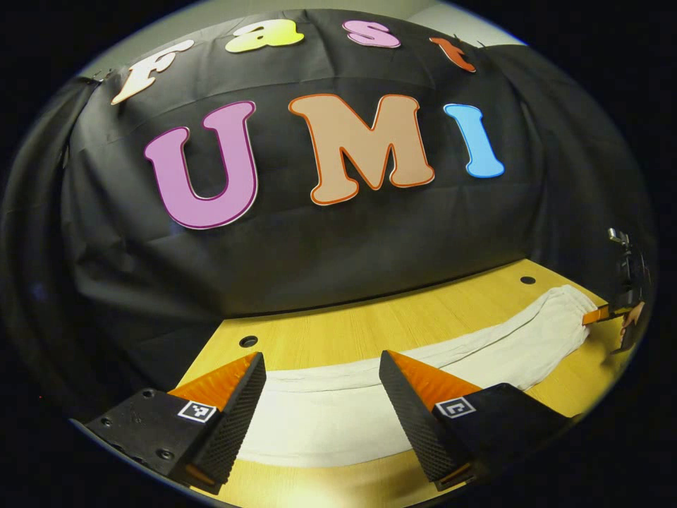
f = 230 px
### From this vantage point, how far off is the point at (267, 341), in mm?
574

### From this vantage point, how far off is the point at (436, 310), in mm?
578

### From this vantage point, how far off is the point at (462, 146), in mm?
540

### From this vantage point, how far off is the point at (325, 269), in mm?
614

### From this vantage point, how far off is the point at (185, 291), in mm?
557

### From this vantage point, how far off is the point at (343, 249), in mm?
597

